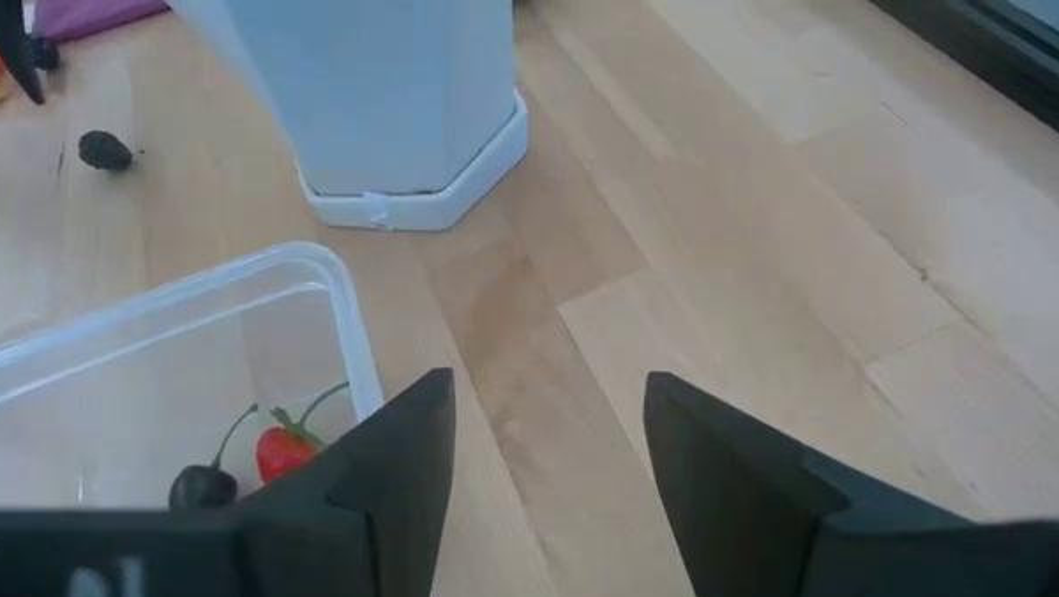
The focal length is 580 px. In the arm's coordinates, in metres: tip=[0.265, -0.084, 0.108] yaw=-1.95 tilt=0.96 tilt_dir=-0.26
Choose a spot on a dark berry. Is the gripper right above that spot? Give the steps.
Dark berry: pixel (103, 151)
Spot straight below the gripper: (582, 550)
Offset right in the image ≈ -0.261 m
Offset up in the image ≈ 0.222 m
Image right, in the arm's axes = (cos(yaw), sin(yaw)) = (cos(-1.95), sin(-1.95)) = (-0.370, -0.929)
Image up, in the arm's axes = (-sin(yaw), cos(yaw)) = (0.929, -0.370)
Move = offset right * image right + offset up * image up = -0.261 * (-0.370, -0.929) + 0.222 * (0.929, -0.370) = (0.303, 0.160) m
Goal = tip + move = (0.265, -0.084) + (0.303, 0.160) = (0.568, 0.076) m
Distance to move = sqrt(0.303^2 + 0.160^2) = 0.343 m
Lined up (within 0.02 m)? 0.343 >= 0.02, so no
